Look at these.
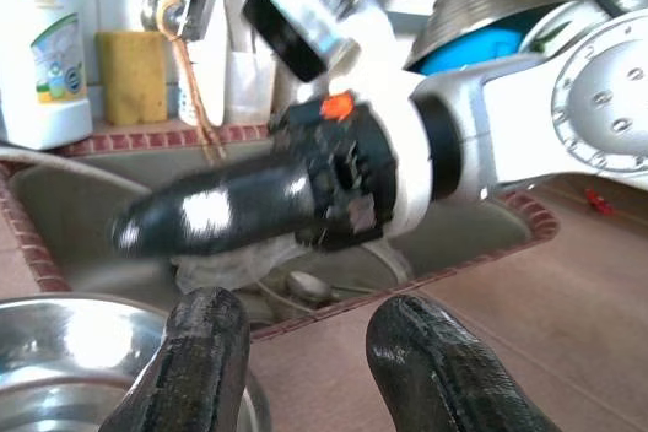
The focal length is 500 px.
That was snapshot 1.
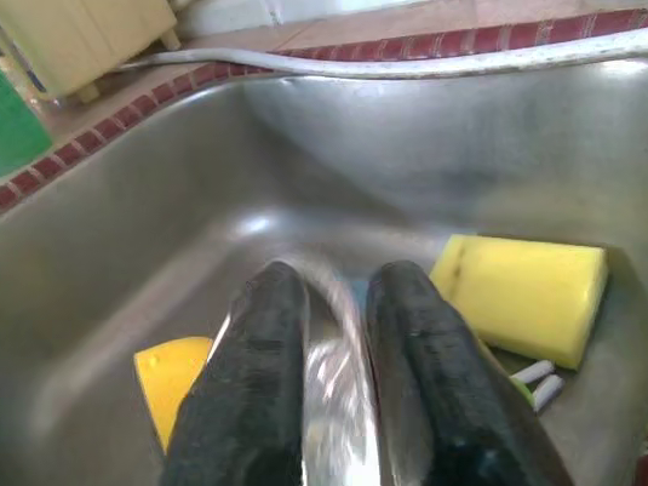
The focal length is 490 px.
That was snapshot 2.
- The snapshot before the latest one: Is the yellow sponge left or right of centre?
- left
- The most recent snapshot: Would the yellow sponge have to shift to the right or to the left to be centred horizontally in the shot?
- left
